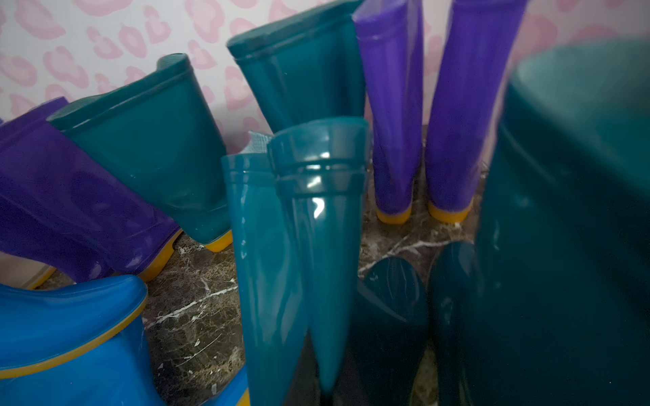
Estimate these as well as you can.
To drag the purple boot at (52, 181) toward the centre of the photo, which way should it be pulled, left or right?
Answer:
right
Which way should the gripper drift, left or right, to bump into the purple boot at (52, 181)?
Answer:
left
